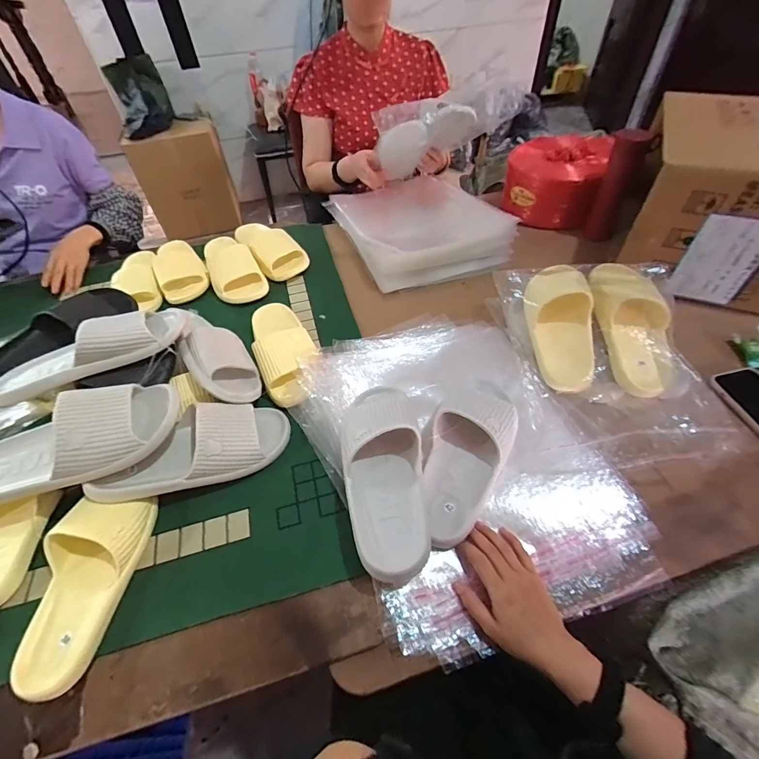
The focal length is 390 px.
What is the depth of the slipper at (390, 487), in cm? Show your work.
Opposite edges: (376, 387), (395, 586)
True size parallel to the image plane ≈ 26.4 cm
Apparent size = √((395 − 376)² + (586 − 387)²) = 200 px
Depth = focal length × true size ÷ apparent size = 390 × 26.4 ÷ 200 = 51.5 cm
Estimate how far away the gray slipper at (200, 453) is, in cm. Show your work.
Opposite edges: (82, 486), (287, 445)
True size parallel to the image plane ≈ 28.5 cm
Apparent size = √((287 − 82)² + (486 − 445)²) = 209 px
Depth = focal length × true size ÷ apparent size = 390 × 28.5 ÷ 209 = 53.2 cm
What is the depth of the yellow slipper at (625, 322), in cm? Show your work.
Opposite edges: (616, 263), (657, 396)
True size parallel to the image plane ≈ 22.2 cm
Apparent size = √((657 − 616)² + (396 − 263)²) = 139 px
Depth = focal length × true size ÷ apparent size = 390 × 22.2 ÷ 139 = 62.3 cm
